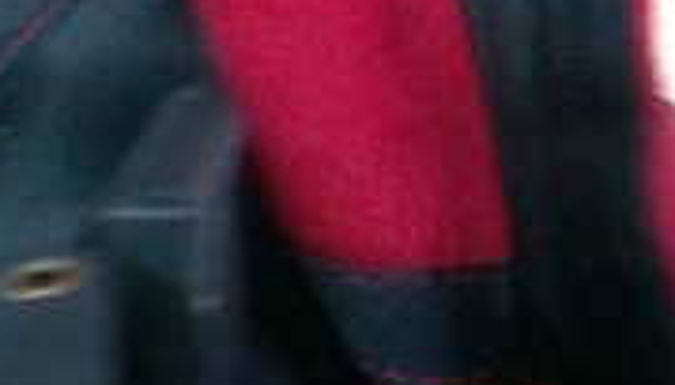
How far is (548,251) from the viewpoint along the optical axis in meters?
0.085

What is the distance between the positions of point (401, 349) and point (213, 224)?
0.030 m

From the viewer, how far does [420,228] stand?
85mm

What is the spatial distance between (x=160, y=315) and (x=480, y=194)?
0.117 feet

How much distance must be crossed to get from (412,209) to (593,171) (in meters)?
0.018

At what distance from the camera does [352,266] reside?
0.286 feet

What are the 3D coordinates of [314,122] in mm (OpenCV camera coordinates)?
(-2, -7, 81)

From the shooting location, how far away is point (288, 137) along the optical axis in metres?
0.083

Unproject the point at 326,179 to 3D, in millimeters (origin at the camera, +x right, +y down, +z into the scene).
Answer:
(-1, -1, 83)

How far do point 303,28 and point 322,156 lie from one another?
0.043ft

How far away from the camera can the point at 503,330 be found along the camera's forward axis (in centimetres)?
9.0

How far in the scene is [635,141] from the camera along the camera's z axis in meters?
0.075

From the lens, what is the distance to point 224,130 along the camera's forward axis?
8.4 centimetres

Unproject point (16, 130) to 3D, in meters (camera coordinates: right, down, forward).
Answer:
(-0.039, -0.008, 0.099)

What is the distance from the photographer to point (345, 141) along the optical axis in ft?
0.268

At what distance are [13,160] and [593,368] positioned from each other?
69 millimetres

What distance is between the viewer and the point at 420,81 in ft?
0.273
